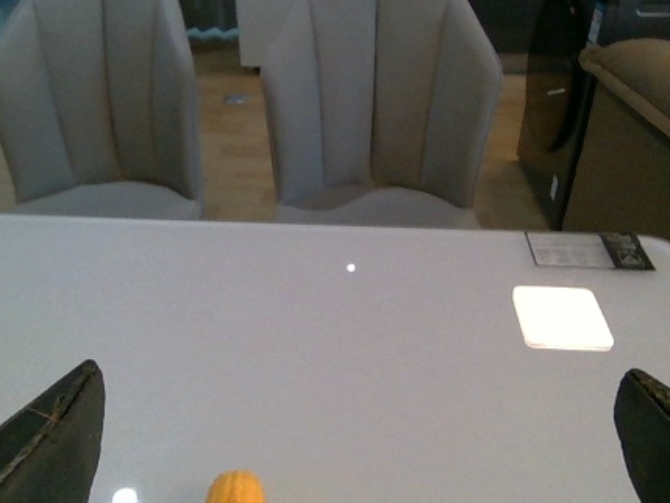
**Question:** what's the real distance point (659, 477) to point (317, 452)
No need to be exact.
**Answer:** Close to 17 in.

**Question:** From the camera's point of view, which is nearer: point (149, 21) or point (199, 310)?
**Answer:** Looks like point (199, 310).

**Question:** Estimate how far from the lens point (317, 452) is. No need to be exact.
**Answer:** I'd say 20 in.

**Question:** How far does the camera sit from point (659, 477)? No need to be exact.
**Answer:** Close to 4 in.

